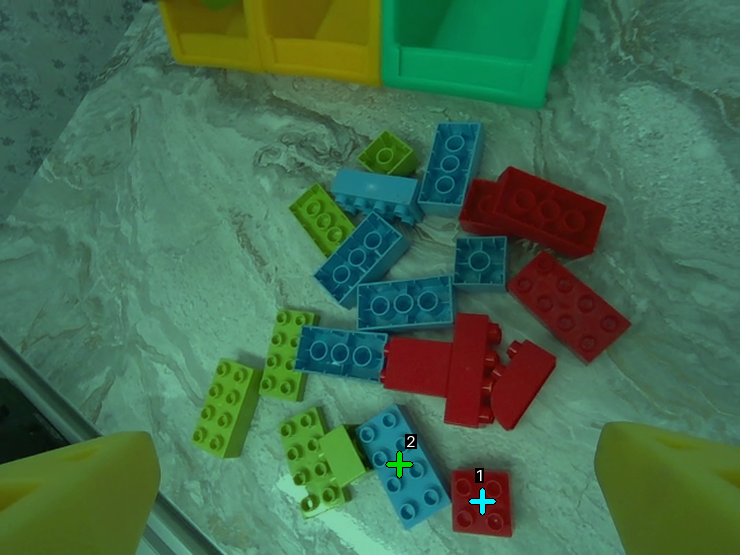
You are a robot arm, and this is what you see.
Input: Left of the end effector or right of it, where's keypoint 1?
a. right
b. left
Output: a
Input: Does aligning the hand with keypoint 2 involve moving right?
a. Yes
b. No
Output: a
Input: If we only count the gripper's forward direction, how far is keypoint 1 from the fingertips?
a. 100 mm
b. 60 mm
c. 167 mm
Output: a
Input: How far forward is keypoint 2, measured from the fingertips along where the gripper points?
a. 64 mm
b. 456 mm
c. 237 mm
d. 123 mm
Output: d
